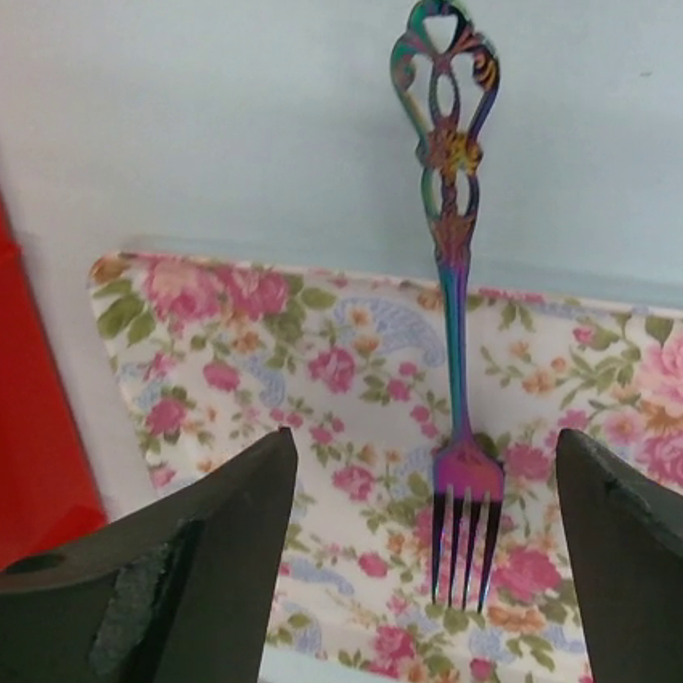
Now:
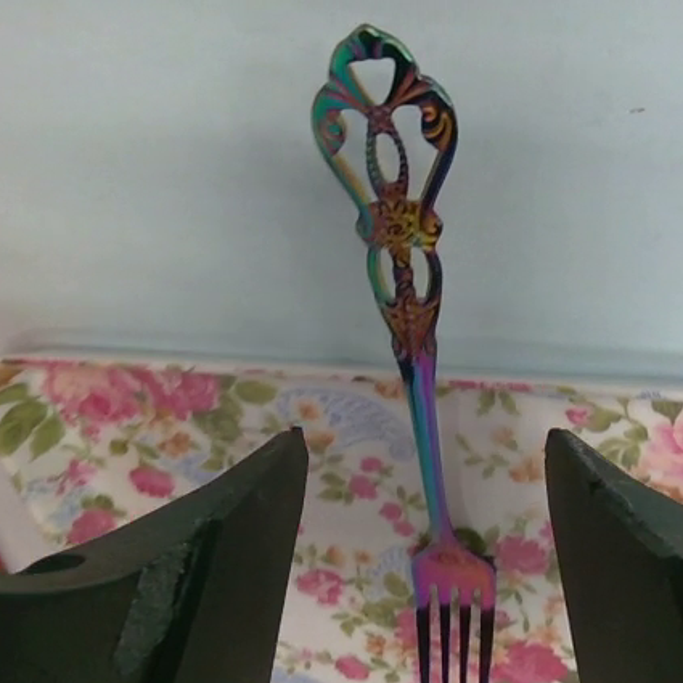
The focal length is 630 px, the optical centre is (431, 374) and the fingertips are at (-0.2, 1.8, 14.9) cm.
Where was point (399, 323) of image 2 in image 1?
[442, 234]
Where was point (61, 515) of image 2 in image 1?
[144, 398]
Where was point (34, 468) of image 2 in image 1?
[128, 354]
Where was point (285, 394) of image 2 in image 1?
[342, 302]
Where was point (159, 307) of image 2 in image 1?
[248, 218]
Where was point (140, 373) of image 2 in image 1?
[225, 277]
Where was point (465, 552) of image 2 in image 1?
[480, 455]
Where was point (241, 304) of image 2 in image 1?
[315, 218]
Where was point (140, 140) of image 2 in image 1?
[250, 77]
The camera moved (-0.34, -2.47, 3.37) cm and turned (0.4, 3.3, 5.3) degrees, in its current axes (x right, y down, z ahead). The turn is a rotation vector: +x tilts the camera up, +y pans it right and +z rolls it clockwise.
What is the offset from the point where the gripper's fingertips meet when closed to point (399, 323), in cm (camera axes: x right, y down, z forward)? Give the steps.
In image 1: (442, 234)
Lens distortion: small
With the camera's turn undone = (442, 234) rotated by (-0.4, -3.3, -5.3) degrees = (393, 240)
Parallax in y = 240 - 323 = -83 px
Pixels from centre = 240 - 374 = -134 px
Depth = (focal length * move down - pixels from centre * move ahead) / parallax = (630 * (-2.47) - (-134) * 3.37) / (-83) = (-1556.1 - (-451.58)) / (-83) = -1104.52 / (-83) = 13.3 cm
Right of the camera = (x - centre x) * depth / focal length = (399 - 431) * 13.3 / 630 = -0.7 cm
Down from the camera = (y - centre y) * depth / focal length = (323 - 374) * 13.3 / 630 = -1.1 cm
From the fingertips = (right, down, depth) - fingertips = (-0.7, -1.1, 13.3) - (-0.2, 1.8, 14.9) = (-0.5, -2.9, -1.6) cm
Is that point where the fingertips would close? no
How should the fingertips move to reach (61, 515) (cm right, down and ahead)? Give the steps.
In image 1: (144, 398)
Lens distortion: small
With the camera's turn undone = (144, 398) rotated by (-0.4, -3.3, -5.3) degrees = (103, 432)
Parallax in y = 432 - 515 = -83 px
Pixels from centre = 432 - 374 = 58 px
Depth = (focal length * move down - pixels from centre * move ahead) / parallax = (630 * (-2.47) - 58 * 3.37) / (-83) = (-1556.1 - 195.46) / (-83) = -1751.56 / (-83) = 21.1 cm
Right of the camera: about -12.5 cm
Down from the camera: about 4.8 cm
From the fingertips = (right, down, depth) - fingertips = (-12.5, 4.8, 21.1) - (-0.2, 1.8, 14.9) = (-12.3, 3.0, 6.2) cm
Is that point where the fingertips would close? no
